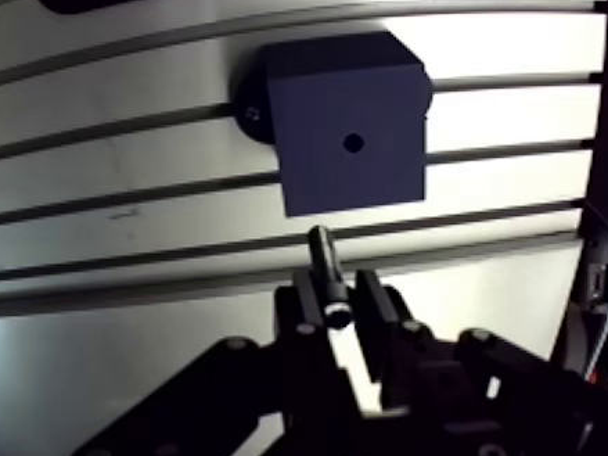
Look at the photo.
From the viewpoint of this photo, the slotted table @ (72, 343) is 39.2 cm away.
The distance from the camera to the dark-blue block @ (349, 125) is 24.9 cm.
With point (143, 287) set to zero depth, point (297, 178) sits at -11.9 cm.
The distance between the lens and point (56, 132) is 30.6 cm.
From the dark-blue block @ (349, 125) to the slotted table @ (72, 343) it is 28.8 cm.
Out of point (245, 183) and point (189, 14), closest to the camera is point (189, 14).
